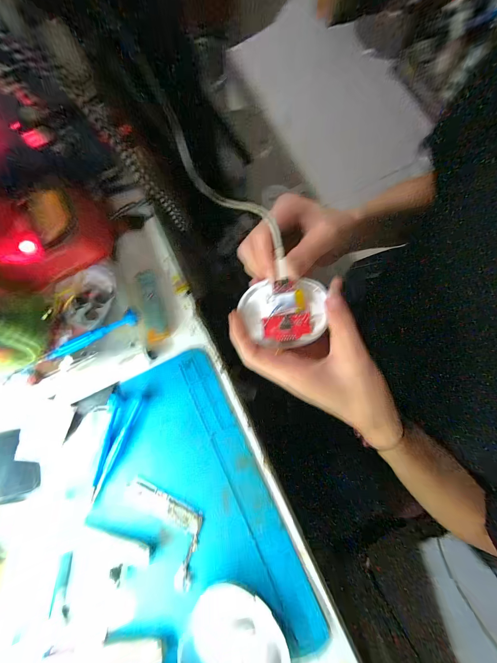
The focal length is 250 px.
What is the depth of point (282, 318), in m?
0.227
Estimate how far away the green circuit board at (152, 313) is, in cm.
27.8
